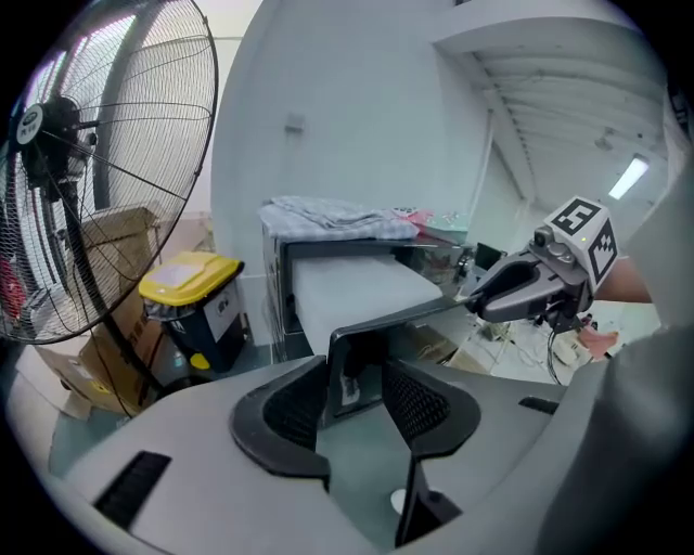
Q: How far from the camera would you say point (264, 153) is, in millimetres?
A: About 614 millimetres.
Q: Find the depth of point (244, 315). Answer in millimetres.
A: About 960 millimetres.
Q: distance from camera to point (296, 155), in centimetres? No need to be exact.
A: About 69 centimetres.
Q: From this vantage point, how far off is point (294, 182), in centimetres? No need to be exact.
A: About 75 centimetres.
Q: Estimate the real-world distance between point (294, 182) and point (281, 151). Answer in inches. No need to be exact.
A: About 7 inches.
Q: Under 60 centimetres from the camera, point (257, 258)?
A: No.
